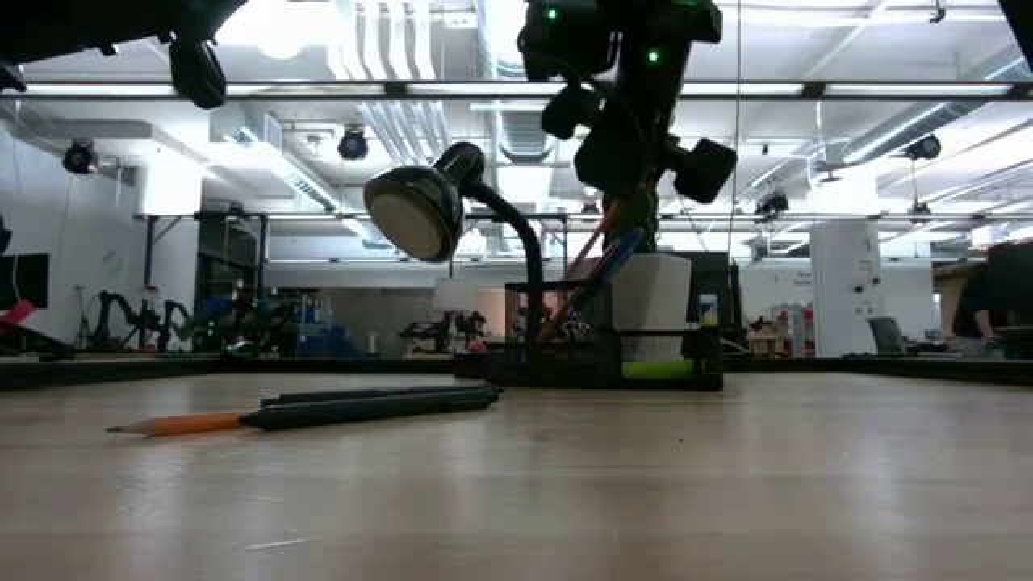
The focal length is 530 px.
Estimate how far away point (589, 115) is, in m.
0.515
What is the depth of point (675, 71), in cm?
41.6
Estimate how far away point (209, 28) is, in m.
0.433
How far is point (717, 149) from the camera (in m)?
0.476
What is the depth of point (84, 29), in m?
0.397
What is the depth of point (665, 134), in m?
0.480
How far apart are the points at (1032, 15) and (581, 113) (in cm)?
34.4
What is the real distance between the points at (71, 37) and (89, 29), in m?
0.015
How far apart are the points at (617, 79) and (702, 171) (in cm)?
10.9
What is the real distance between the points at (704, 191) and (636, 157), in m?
0.073
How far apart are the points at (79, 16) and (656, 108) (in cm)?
44.5
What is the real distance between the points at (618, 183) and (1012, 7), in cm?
32.4
